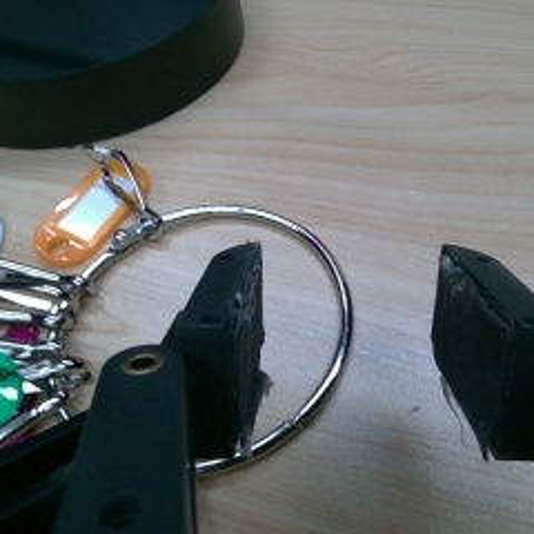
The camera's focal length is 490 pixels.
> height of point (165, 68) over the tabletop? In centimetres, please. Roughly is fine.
It's 2 cm up.
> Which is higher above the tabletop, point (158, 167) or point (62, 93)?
Point (62, 93) is higher.
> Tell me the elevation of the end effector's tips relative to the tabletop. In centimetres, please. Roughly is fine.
The tips are 3 cm up.
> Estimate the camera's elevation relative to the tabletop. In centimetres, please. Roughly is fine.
It's 13 cm up.
